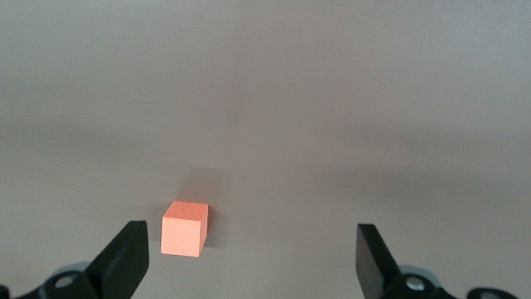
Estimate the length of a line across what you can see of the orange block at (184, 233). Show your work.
True size ≈ 8.3 cm
Endpoints: (182, 255), (187, 202)
Size in the image = √((187 − 182)² + (255 − 202)²) = 53 px
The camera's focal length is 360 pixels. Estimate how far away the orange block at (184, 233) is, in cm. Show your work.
Depth = focal length × true size / size in the image = 360 × 8.3 / 53 = 56.4 cm
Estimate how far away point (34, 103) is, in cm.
57.5
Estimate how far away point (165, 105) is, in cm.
57.5
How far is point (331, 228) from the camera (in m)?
0.614
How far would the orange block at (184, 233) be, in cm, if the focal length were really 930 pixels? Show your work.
Depth = focal length × true size / size in the image = 930 × 8.3 / 53 = 145.6 cm
